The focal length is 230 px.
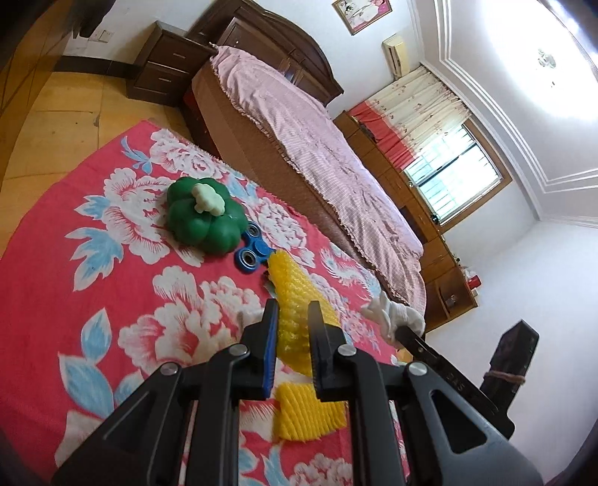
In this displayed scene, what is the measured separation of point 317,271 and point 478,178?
3.75 m

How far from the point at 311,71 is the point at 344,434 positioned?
2782mm

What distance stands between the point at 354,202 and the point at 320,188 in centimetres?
16.2

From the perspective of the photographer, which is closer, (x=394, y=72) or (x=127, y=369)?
(x=127, y=369)

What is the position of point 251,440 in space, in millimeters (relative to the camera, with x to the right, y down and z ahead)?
(-36, 155, 134)

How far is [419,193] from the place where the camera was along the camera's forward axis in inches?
122.46

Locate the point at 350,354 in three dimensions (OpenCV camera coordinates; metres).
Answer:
(0.020, 0.039, 0.075)

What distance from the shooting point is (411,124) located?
277.0cm

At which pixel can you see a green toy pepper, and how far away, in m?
[201, 220], 0.198 m

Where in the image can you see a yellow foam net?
(295,299)

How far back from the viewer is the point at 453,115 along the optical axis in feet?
8.02

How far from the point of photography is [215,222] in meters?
0.21

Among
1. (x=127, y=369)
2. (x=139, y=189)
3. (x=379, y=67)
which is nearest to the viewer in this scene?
(x=127, y=369)

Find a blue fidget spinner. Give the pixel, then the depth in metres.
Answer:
[254, 254], 0.257 metres

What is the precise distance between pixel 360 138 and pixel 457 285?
241.1 cm

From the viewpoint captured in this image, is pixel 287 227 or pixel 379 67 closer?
pixel 287 227

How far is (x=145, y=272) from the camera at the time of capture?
0.16 m

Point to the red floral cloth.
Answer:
(75, 299)

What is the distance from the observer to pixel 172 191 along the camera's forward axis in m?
0.20

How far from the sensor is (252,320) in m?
0.21

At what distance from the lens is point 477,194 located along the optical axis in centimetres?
266.8
